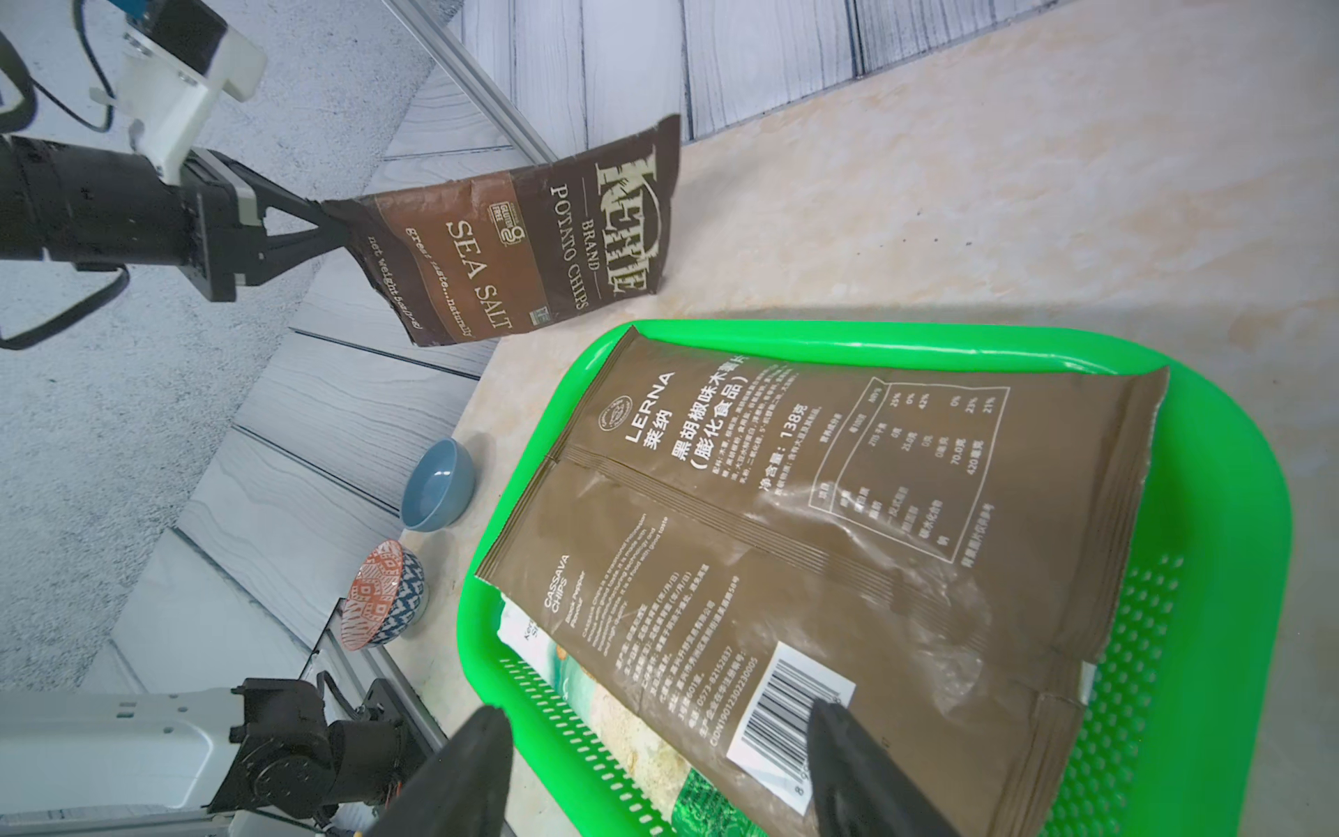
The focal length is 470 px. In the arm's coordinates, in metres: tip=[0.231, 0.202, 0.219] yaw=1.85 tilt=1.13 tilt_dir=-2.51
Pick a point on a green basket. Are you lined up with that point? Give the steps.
Green basket: at (1160, 762)
Where the gripper would land if lowered vertically: (902, 741)
Gap right in the picture: about 0.085 m
Gap up in the picture: about -0.007 m
Picture right, in the arm's axes = (cos(yaw), sin(yaw)) = (cos(1.85), sin(1.85)) = (-0.276, 0.961)
Picture up, in the arm's axes = (-sin(yaw), cos(yaw)) = (-0.961, -0.276)
Move = gap right * picture right + gap up * picture up = 0.085 * (-0.276, 0.961) + (-0.007) * (-0.961, -0.276) = (-0.017, 0.084) m
New position = tip + move = (0.231, 0.202) + (-0.017, 0.084) = (0.214, 0.286) m
Distance to move = sqrt((-0.017)^2 + 0.084^2) = 0.086 m
Lined up (within 0.02 m)? 0.086 >= 0.02, so no
